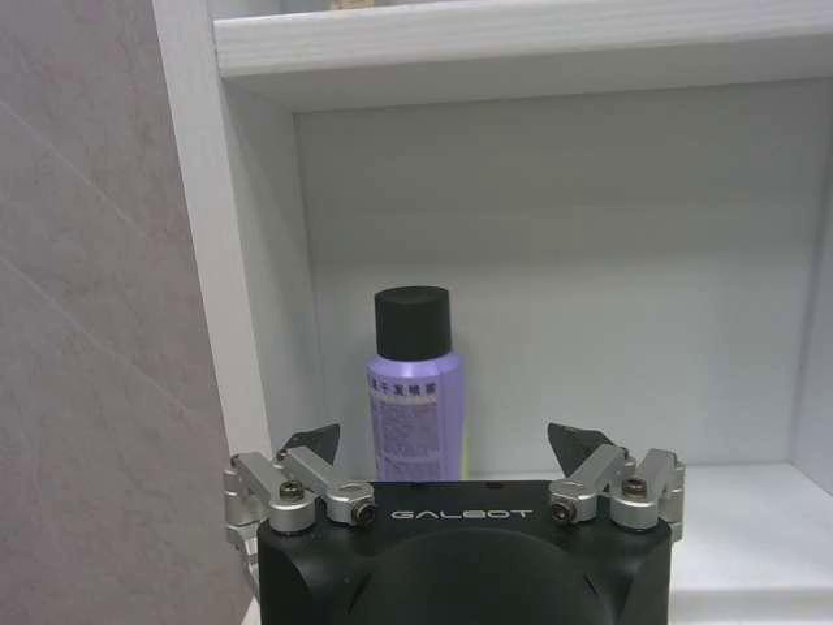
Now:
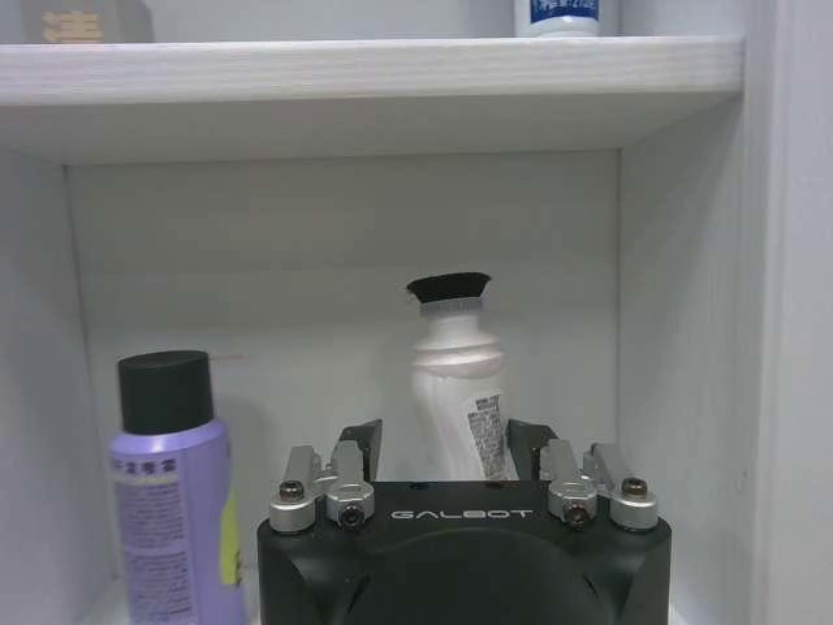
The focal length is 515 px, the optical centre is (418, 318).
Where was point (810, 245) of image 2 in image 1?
out of view
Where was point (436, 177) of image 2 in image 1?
[656, 111]
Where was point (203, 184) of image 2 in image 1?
[425, 124]
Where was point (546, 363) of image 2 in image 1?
[748, 297]
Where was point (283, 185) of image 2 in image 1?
[502, 123]
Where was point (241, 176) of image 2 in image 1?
[462, 115]
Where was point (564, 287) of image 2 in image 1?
[776, 221]
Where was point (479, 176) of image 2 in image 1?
[700, 108]
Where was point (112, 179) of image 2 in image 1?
[340, 121]
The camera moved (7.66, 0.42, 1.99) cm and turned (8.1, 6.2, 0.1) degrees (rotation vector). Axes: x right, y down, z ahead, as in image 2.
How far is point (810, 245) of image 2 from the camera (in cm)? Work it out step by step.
Same point in image 1: out of view, so can't triangulate
Estimated depth ≈ 14.7 cm
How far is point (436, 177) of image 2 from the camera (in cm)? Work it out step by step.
Same point in image 1: (656, 111)
Lens distortion: small
With the camera's turn undone = (656, 111) rotated by (-8.1, -6.2, -0.1) degrees = (582, 198)
Disparity in x = 582 - 436 = 146 px
Pixels from centre = 582 - 418 = 164 px
Depth = (focal length * move right - pixels from centre * move ahead) / disparity = (515 * 7.66 - 164 * 1.99) / 146 = (3944.9 - 326.36) / 146 = 3618.54 / 146 = 24.8 cm
